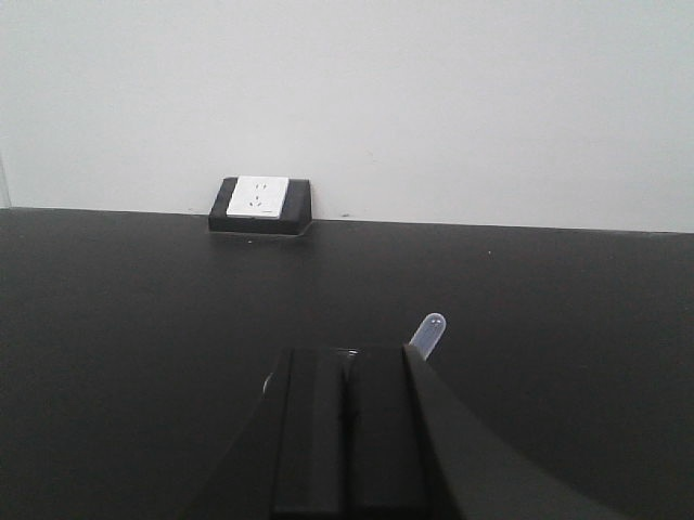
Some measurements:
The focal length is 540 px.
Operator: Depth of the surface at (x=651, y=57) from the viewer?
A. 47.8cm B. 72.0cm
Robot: B
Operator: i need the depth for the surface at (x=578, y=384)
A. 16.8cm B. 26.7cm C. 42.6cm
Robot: C
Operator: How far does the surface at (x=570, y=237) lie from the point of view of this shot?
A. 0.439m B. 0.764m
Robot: B
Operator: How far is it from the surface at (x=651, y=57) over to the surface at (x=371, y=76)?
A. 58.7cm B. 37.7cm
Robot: B
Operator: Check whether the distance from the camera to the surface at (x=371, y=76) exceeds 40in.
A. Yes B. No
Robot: B
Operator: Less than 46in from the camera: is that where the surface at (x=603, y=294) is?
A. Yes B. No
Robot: A
